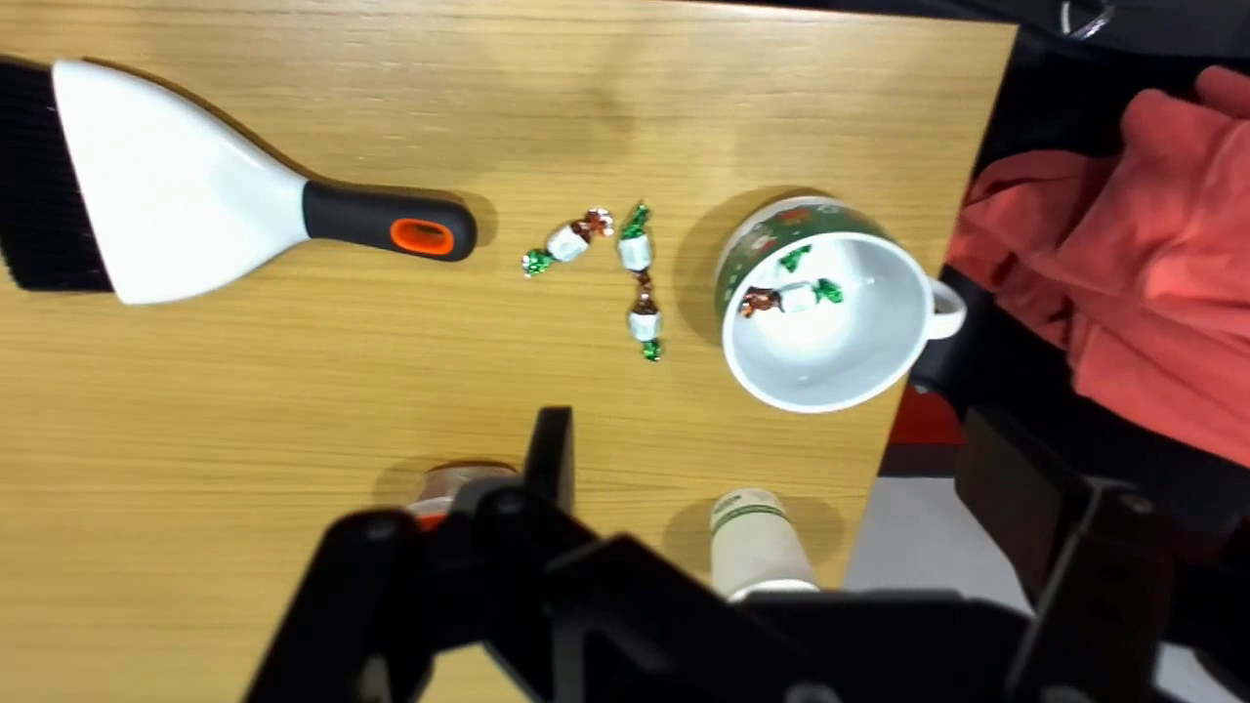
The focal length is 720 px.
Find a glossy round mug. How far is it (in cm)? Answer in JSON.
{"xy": [830, 356], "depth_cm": 47.5}
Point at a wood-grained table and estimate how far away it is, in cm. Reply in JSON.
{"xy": [243, 409], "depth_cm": 52.5}
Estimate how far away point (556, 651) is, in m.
0.098
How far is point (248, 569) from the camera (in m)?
0.616
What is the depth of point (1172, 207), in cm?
51.8
